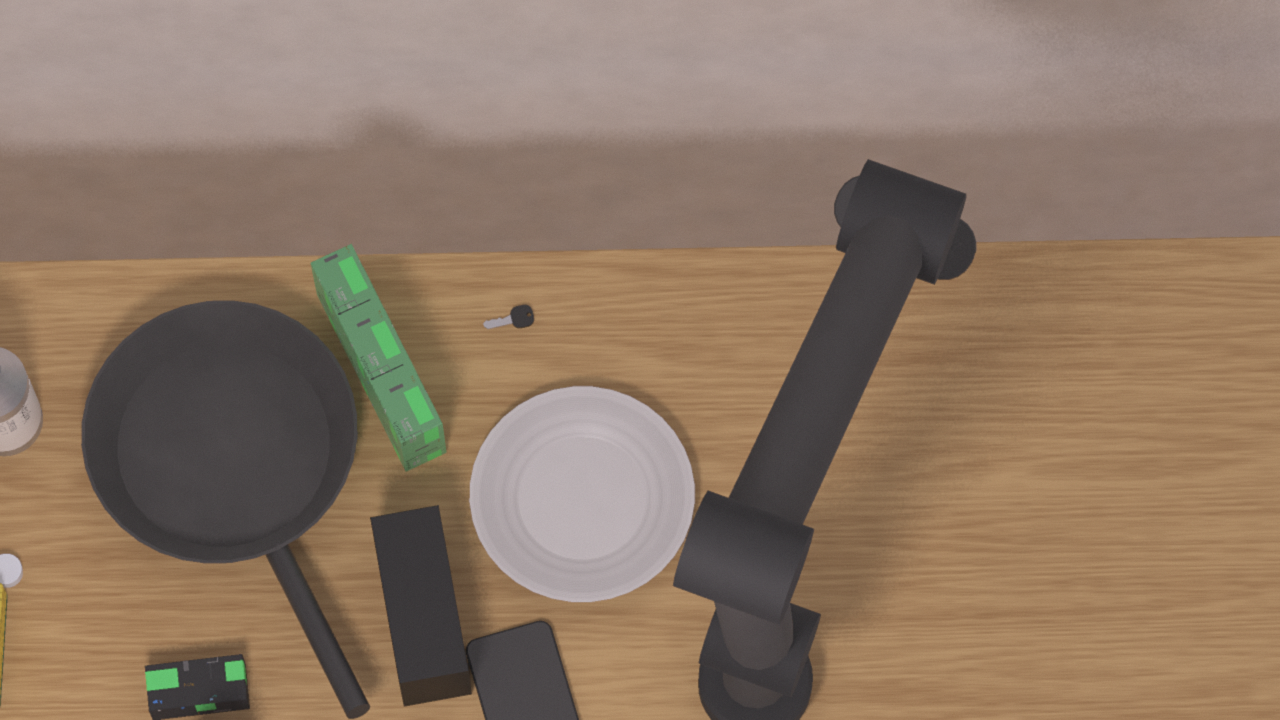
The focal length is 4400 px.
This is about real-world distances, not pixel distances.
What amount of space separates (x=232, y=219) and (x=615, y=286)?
592 millimetres

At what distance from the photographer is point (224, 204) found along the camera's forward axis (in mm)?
4313

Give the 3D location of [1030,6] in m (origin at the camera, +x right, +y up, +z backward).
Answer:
(0.345, 0.312, -3.886)

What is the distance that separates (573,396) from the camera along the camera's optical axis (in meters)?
3.857

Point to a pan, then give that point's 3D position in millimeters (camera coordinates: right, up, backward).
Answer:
(227, 447), at (-361, -77, -3854)

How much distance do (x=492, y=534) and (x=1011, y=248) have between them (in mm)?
532

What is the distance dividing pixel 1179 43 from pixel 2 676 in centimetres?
119.2

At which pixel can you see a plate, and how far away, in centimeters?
(582, 494), 384.1 centimeters

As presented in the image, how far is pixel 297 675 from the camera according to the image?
3.793 meters

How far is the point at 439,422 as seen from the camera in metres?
3.776

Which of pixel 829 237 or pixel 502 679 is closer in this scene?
pixel 502 679

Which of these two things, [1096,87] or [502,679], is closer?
[502,679]

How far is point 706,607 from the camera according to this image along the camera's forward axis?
12.510 ft

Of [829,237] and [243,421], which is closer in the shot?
[243,421]

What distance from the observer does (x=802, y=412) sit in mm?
3222

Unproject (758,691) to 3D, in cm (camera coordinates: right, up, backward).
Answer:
(9.9, -27.8, -369.4)

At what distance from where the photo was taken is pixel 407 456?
3813 mm

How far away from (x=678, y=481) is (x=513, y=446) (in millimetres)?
148

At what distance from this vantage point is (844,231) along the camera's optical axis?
11.076ft
